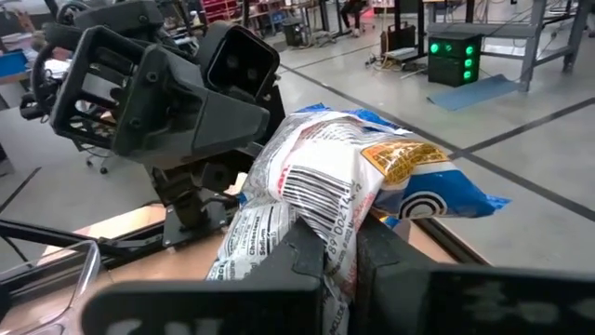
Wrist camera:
- I'd like the distance from the camera to the surface at (x=434, y=102). Tell me briefly.
- The distance from the camera to the surface at (x=434, y=102) is 9.3 feet.
- how far away is the surface at (x=383, y=38) from the camera in this shot
Tell me briefly.
- Seen from the camera, the surface at (x=383, y=38) lies at a depth of 13.0 feet.
- Distance of the surface at (x=313, y=71) from camera < 30 feet?
- Yes
